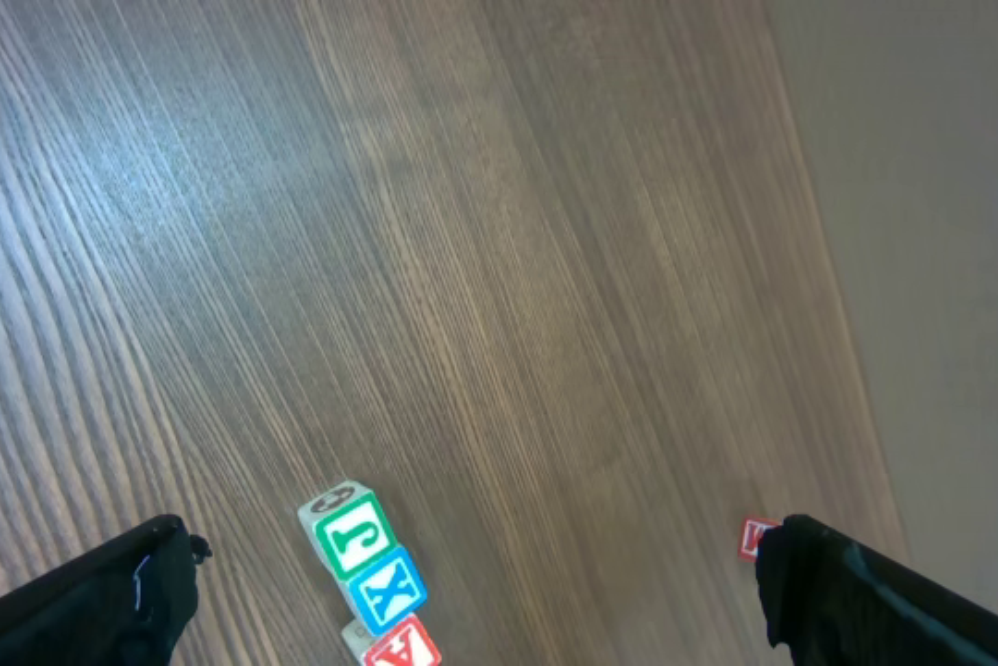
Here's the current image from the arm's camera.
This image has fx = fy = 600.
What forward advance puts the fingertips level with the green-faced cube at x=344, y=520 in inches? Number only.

4.9

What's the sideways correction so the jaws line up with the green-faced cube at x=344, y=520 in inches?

left 2.4

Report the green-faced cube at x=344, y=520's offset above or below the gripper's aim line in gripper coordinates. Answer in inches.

down 4.4

